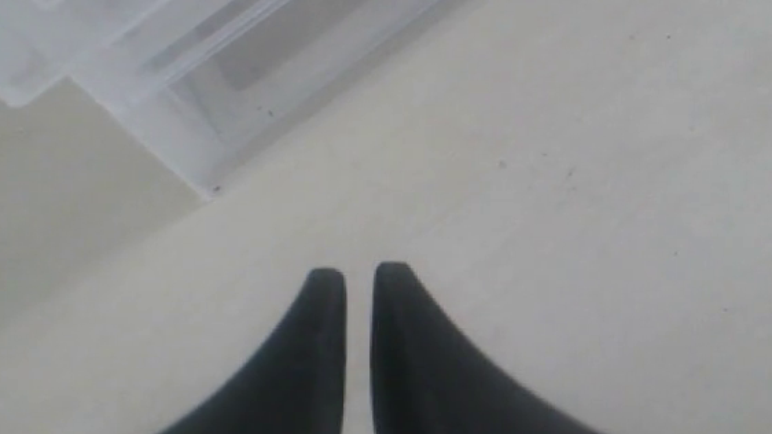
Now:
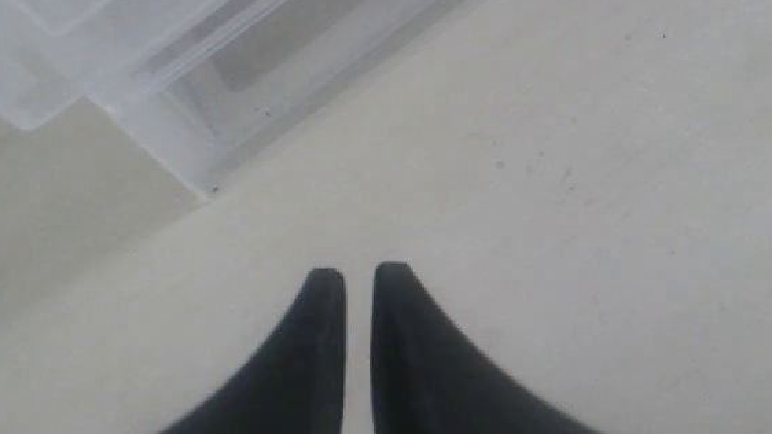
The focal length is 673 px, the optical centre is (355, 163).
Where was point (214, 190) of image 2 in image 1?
[216, 189]
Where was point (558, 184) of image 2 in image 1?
[560, 184]
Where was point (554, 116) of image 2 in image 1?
[556, 116]
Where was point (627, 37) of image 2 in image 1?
[630, 38]
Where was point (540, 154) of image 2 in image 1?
[542, 154]
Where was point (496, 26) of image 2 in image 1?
[499, 26]
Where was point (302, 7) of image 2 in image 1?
[306, 7]
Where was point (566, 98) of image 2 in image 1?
[569, 98]
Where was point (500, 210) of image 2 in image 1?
[502, 210]
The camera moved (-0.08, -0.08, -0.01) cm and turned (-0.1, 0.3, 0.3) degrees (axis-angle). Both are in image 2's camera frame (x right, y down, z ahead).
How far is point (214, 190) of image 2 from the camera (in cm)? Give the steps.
Match in image 1: (216, 189)
Lens distortion: small
With the camera's turn undone = (216, 189) rotated by (0.1, -0.3, -0.3) degrees = (212, 189)
Disparity in x = 212 − 214 = -2 px, too small to triangulate
Depth ≈ 35.8 cm
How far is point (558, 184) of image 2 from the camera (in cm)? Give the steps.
Match in image 1: (560, 184)
Lens distortion: small
With the camera's turn undone = (560, 184) rotated by (0.1, -0.3, -0.3) degrees = (556, 182)
Disparity in x = 556 − 558 = -2 px, too small to triangulate
Depth ≈ 28.0 cm
